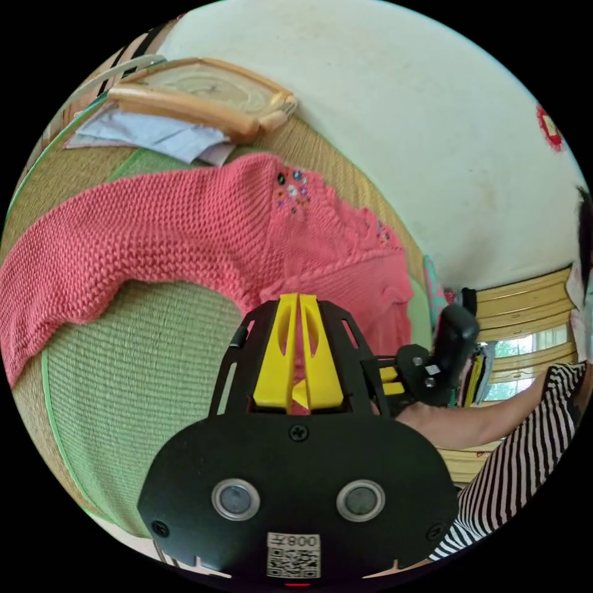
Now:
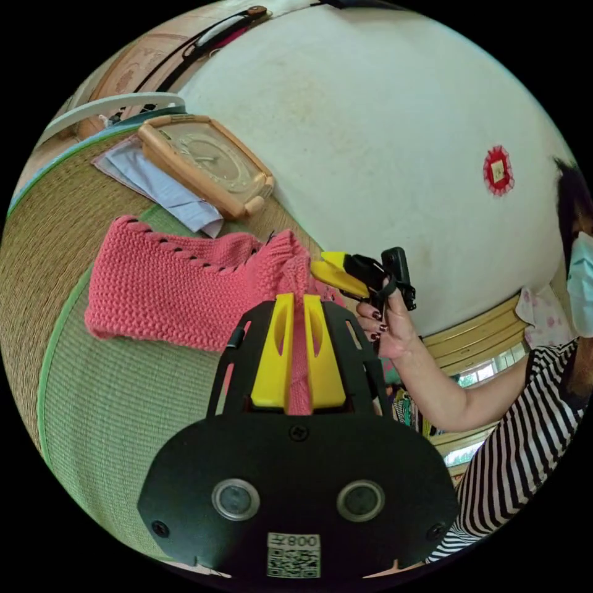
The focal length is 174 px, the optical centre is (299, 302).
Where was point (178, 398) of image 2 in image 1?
[187, 386]
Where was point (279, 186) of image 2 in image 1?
[305, 106]
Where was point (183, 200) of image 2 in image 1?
[170, 132]
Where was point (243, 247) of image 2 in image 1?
[264, 170]
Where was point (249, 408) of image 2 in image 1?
on the gripper
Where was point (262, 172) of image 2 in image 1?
[278, 92]
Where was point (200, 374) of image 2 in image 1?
[213, 351]
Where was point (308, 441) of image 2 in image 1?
on the gripper
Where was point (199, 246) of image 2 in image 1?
[197, 178]
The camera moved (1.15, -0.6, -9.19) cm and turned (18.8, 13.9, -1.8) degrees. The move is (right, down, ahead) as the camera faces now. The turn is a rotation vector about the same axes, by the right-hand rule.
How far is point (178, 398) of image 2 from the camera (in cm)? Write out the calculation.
Same point in image 1: (187, 386)
Lens distortion: too large to triangulate
Estimated depth ≈ 16.7 cm
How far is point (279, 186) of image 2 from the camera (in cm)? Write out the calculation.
Same point in image 1: (305, 106)
Lens distortion: too large to triangulate
Estimated depth ≈ 53.5 cm
